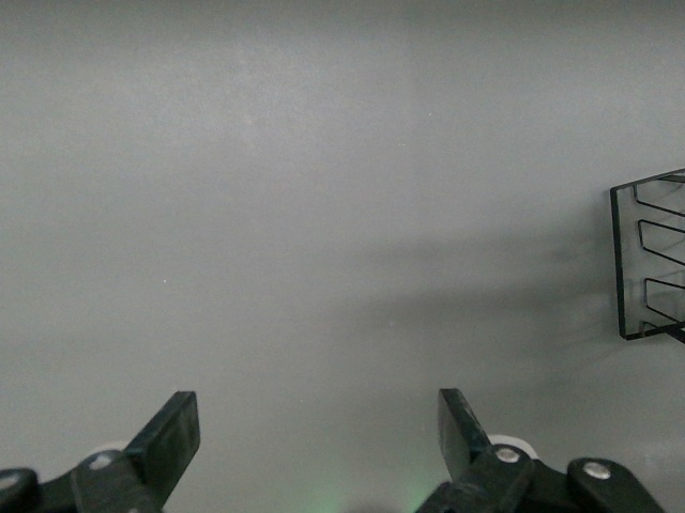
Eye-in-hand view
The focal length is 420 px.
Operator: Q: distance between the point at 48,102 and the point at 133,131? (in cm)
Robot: 11.0
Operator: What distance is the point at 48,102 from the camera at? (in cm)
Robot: 52.5
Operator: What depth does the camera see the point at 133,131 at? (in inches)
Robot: 21.0
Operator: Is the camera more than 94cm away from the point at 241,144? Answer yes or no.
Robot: No
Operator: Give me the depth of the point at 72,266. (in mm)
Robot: 579
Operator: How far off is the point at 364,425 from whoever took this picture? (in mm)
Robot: 645
